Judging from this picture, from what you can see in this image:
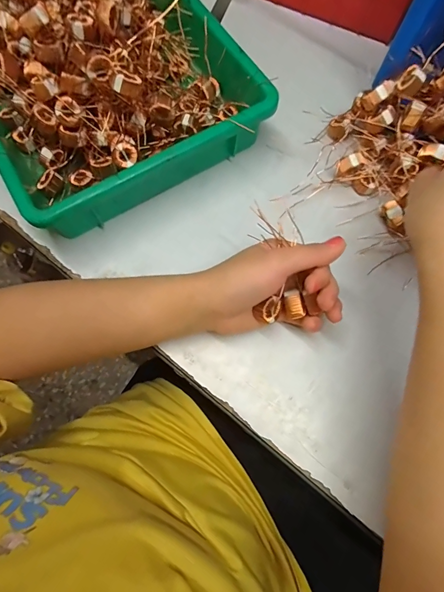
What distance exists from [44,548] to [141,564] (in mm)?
63

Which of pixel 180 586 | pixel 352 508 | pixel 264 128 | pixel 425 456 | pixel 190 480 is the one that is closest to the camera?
pixel 425 456

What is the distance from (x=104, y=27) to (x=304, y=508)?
57.0 cm

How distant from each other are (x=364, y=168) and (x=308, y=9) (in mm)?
237

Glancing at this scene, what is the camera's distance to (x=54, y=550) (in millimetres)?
183

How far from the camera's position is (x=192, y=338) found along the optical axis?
1.001 feet

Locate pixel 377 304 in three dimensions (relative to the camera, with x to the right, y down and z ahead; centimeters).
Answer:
(14.4, 0.8, 31.2)

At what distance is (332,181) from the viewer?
333mm

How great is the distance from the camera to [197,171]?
342 mm

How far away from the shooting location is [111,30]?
0.992 ft

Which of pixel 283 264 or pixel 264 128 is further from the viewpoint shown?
pixel 264 128

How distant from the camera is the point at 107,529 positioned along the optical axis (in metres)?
0.211

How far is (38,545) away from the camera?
181 millimetres

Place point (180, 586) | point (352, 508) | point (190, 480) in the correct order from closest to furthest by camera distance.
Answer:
point (180, 586), point (352, 508), point (190, 480)

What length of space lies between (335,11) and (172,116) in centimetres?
26.1

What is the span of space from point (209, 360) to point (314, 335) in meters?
0.096

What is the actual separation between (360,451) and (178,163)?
11.44 inches

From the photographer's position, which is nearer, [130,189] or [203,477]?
[130,189]

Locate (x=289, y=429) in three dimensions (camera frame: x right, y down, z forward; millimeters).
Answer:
(57, 111, 283)

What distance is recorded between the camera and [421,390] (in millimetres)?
203

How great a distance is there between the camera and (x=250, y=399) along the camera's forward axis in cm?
28.9

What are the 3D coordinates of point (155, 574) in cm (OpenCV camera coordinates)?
(-4.2, 17.5, 21.3)

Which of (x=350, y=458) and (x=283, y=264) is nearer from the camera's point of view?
(x=283, y=264)
